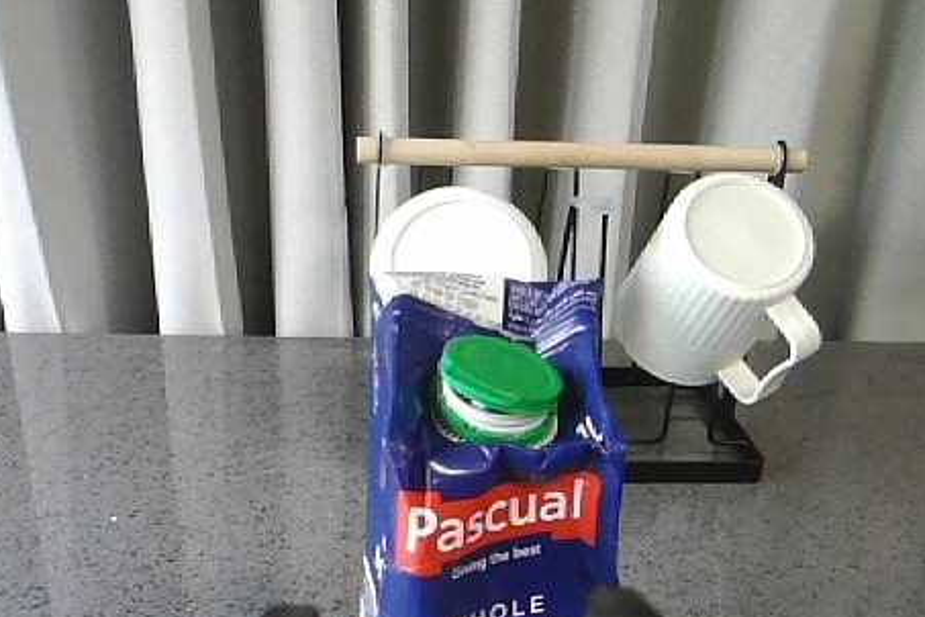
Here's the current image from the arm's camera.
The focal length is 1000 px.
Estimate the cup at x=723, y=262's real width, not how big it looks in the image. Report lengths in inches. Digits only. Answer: 3.8
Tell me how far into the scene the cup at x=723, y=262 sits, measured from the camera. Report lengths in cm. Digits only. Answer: 49.0
